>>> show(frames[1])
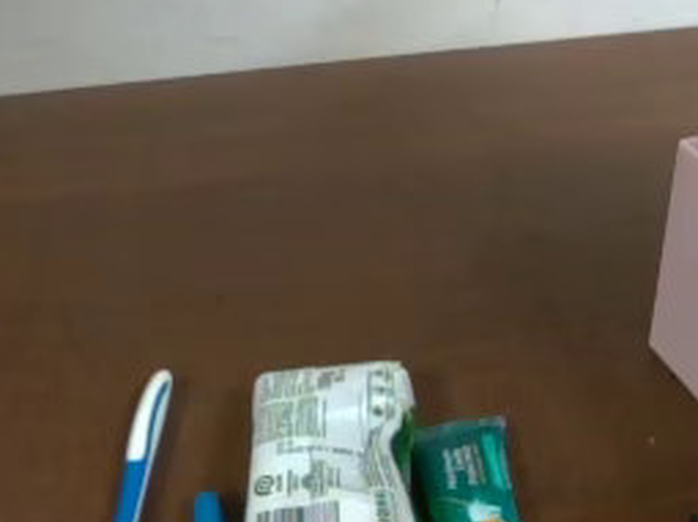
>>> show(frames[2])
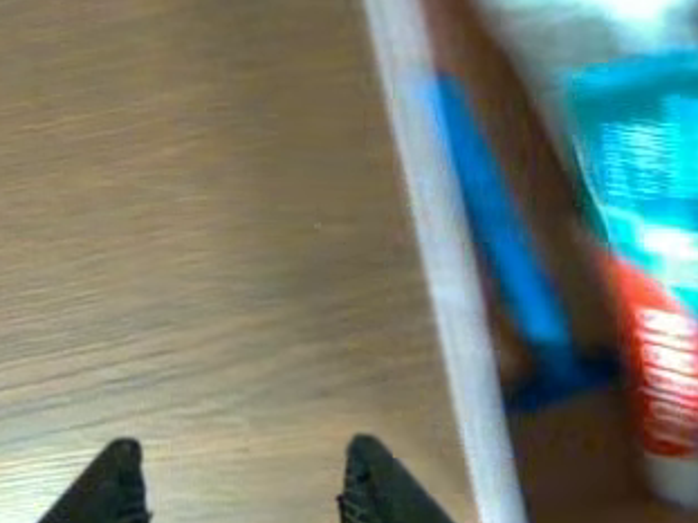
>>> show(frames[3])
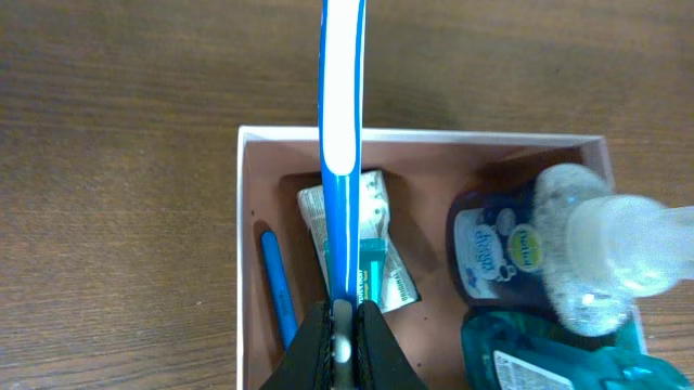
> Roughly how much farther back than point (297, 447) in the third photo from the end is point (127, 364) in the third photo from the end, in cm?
8.3
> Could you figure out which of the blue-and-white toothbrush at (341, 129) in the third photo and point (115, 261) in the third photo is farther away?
point (115, 261) in the third photo
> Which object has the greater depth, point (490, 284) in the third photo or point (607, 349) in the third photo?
point (490, 284) in the third photo
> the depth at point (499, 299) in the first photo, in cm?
39.3
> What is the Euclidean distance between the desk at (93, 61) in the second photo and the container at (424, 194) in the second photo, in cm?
12.5
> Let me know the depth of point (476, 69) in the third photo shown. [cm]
29.6
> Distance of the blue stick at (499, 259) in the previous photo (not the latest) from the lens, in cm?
25.2
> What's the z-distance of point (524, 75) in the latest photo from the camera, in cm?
30.6
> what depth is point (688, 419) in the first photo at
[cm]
33.3
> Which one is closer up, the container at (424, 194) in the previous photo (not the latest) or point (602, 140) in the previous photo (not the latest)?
point (602, 140) in the previous photo (not the latest)
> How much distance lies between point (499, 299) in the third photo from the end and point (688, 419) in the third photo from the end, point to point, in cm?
9.2
